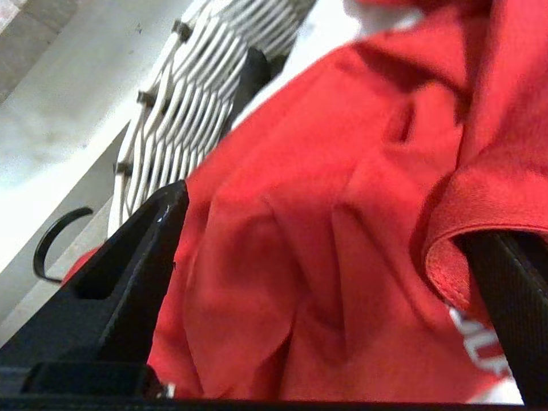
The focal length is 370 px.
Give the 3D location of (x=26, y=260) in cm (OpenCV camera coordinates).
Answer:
(-34.3, 7.6, 53.4)

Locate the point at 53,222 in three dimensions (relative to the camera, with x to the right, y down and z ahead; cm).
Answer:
(-30.0, 2.3, 52.5)

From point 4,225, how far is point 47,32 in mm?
259

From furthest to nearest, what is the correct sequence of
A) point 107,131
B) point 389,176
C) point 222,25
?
point 107,131, point 222,25, point 389,176

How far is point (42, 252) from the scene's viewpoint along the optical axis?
1.776ft

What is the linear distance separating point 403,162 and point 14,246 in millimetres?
548

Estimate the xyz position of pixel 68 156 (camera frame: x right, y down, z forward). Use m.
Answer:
(-0.253, -0.060, 0.475)

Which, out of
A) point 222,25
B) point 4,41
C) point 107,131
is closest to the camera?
point 222,25

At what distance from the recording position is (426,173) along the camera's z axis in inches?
5.16

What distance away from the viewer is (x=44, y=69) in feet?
1.206

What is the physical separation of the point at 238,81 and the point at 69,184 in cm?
37.5

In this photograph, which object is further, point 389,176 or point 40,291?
point 40,291

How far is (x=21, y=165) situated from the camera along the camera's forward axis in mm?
435

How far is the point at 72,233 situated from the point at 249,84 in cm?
43.5

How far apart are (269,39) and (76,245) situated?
1.585 ft

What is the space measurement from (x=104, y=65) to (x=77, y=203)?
0.672ft

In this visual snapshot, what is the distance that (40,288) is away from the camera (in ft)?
1.896

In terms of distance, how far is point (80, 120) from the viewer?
0.452m

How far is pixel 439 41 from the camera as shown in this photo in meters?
0.144

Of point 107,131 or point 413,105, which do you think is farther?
point 107,131

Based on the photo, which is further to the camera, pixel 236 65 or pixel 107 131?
pixel 107 131

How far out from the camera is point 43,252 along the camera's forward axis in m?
0.543

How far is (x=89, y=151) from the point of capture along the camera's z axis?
19.36 inches
